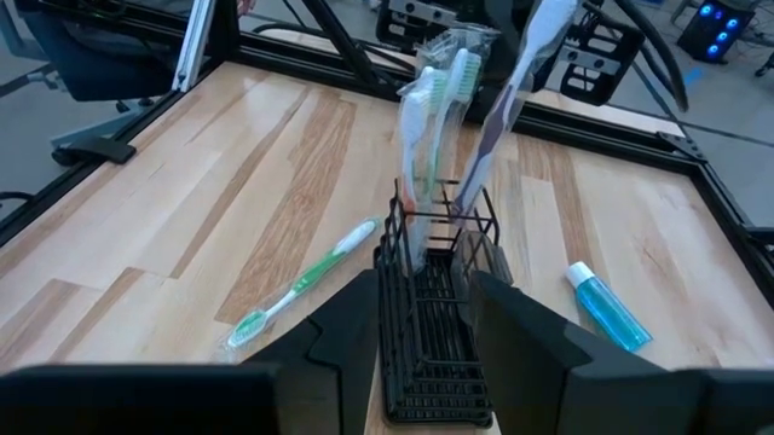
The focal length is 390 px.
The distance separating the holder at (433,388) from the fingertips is 0.207 m.
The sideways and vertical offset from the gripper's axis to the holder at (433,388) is 0.023 m to the right and 0.160 m down.
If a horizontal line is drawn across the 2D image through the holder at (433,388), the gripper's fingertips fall above it.
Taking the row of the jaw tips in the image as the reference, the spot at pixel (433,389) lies below it.
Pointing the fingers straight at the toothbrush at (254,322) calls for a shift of 0.115 m to the left and 0.127 m down.
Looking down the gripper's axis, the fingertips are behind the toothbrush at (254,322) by 0.163 m.
